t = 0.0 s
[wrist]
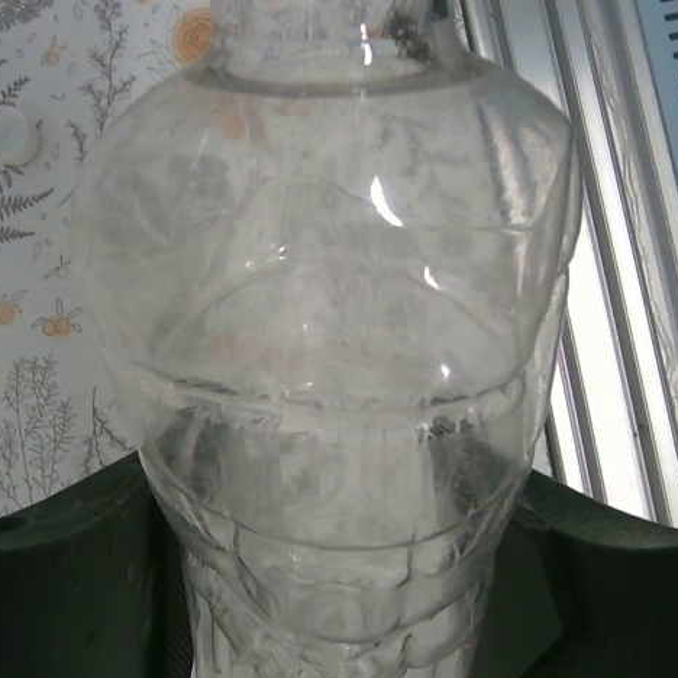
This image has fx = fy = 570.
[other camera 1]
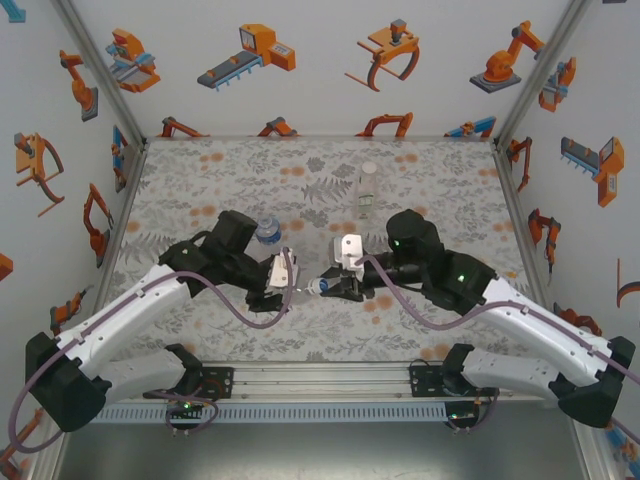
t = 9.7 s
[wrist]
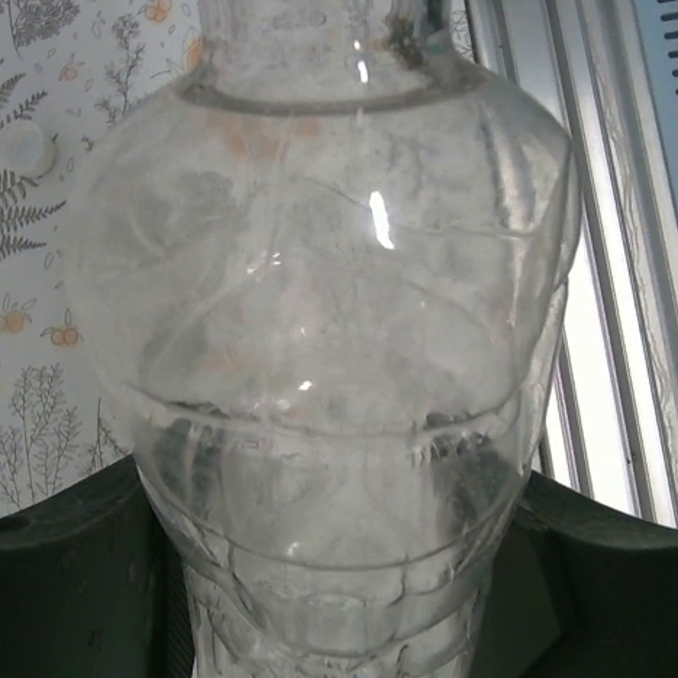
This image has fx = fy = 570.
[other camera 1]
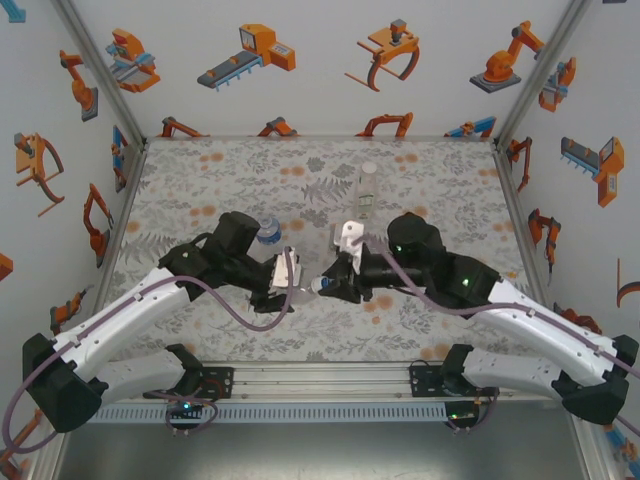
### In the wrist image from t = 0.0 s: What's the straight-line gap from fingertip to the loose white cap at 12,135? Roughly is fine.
Roughly 30 cm

